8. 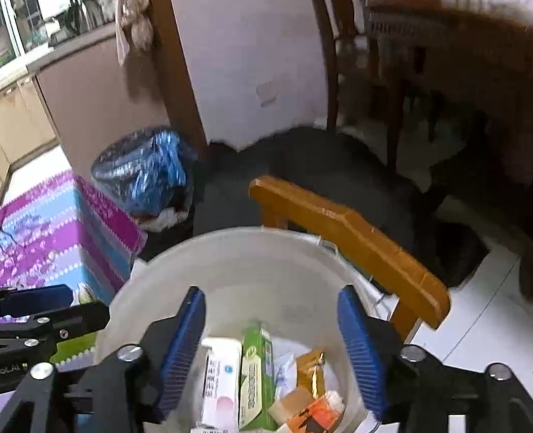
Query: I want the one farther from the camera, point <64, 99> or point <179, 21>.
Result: point <64, 99>
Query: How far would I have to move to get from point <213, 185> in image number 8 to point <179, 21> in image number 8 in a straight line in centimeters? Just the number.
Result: 61.3
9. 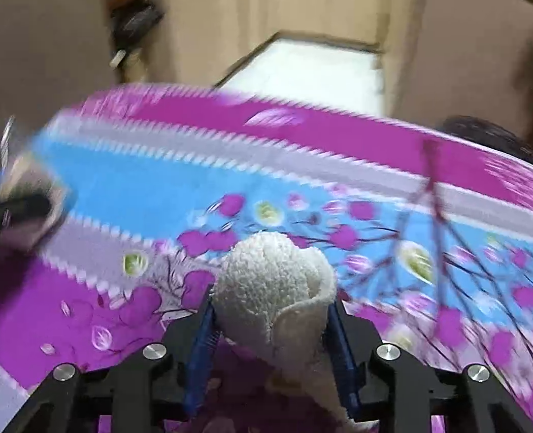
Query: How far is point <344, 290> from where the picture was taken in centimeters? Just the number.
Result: 16.4
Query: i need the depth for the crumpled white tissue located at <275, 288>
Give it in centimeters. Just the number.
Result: 10.0
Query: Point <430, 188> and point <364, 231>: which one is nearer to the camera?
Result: point <364, 231>
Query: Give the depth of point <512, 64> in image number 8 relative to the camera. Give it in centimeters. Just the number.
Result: 29.4
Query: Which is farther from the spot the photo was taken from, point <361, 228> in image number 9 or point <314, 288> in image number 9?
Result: point <361, 228> in image number 9
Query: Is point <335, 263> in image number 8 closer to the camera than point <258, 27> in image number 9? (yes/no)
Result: Yes.
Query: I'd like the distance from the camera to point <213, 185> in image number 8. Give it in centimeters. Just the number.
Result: 105.0
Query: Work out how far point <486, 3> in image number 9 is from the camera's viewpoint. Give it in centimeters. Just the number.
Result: 53.5
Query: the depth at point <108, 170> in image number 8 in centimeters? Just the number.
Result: 101.7
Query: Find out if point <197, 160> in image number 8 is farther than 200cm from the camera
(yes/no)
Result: No.
